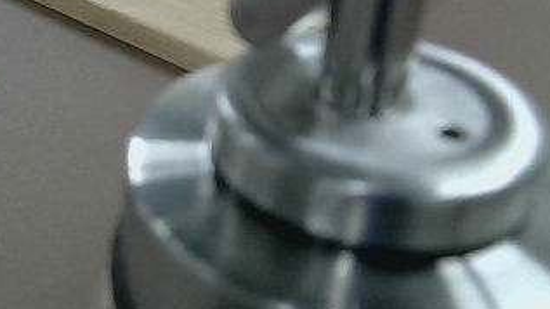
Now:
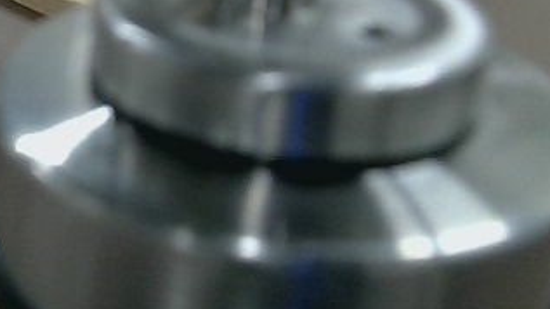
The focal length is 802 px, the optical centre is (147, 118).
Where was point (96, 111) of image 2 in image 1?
moved
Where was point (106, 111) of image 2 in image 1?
moved
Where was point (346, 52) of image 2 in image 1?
moved
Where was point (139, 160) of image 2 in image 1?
moved
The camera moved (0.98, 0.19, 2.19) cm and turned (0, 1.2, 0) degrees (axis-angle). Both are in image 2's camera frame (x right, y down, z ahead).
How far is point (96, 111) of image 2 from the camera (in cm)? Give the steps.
In image 1: it moved, so can't triangulate
Depth ≈ 26.8 cm
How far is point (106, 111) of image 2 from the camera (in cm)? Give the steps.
In image 1: it moved, so can't triangulate
Depth ≈ 26.5 cm
